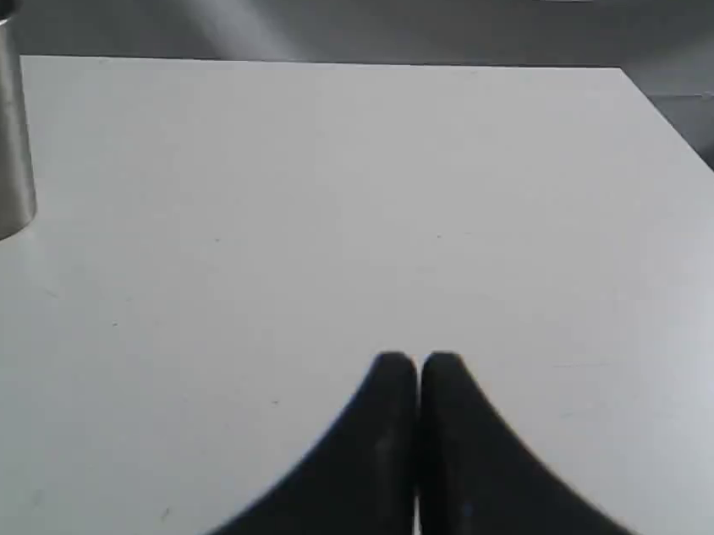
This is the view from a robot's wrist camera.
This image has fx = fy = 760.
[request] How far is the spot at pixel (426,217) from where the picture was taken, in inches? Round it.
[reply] 19 in
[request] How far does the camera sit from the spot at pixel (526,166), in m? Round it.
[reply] 0.56 m
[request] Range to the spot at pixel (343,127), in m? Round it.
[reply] 0.59 m
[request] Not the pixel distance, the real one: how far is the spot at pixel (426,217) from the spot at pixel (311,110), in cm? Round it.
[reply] 17 cm
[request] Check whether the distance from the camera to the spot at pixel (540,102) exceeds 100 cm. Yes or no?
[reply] no
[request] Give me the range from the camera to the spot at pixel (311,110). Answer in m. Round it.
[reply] 0.61 m
